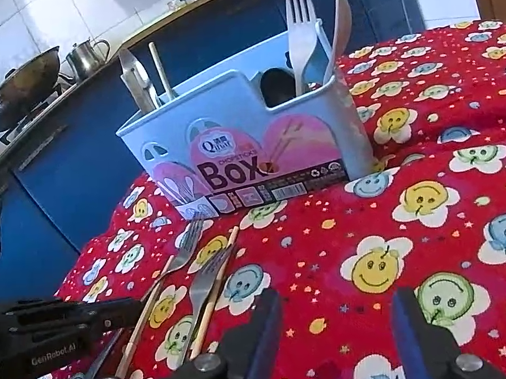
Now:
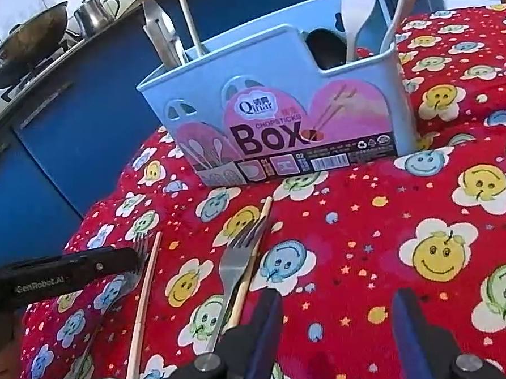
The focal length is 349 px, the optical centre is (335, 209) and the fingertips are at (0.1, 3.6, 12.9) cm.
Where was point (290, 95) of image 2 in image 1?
[245, 132]
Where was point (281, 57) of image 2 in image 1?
[233, 100]
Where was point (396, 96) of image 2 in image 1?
[342, 125]
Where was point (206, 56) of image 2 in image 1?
[171, 102]
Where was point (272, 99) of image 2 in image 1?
[229, 137]
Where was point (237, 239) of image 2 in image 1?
[206, 266]
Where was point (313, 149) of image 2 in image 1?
[272, 180]
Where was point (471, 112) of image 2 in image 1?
[423, 132]
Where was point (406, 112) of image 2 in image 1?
[356, 139]
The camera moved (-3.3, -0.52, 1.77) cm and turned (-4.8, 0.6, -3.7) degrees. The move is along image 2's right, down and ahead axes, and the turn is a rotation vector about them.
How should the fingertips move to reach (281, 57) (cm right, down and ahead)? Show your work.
Same point in image 1: (233, 100)
Lens distortion: too large to triangulate
Depth ≈ 19.1 cm
Right of the camera ≈ -3.2 cm
Down from the camera ≈ -9.0 cm
Offset = (right, down, depth) - fingertips = (-3.2, -9.0, 19.1) - (0.1, 3.6, 12.9) = (-3.3, -12.6, 6.2) cm
Would closing now pinch that exact spot? no
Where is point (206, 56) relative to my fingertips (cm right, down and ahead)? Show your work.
Same point in image 1: (171, 102)
Lens distortion: too large to triangulate
Depth ≈ 19.3 cm
Right of the camera ≈ -8.1 cm
Down from the camera ≈ -9.7 cm
Offset = (right, down, depth) - fingertips = (-8.1, -9.7, 19.3) - (0.1, 3.6, 12.9) = (-8.2, -13.3, 6.4) cm
Would closing now pinch that exact spot? no
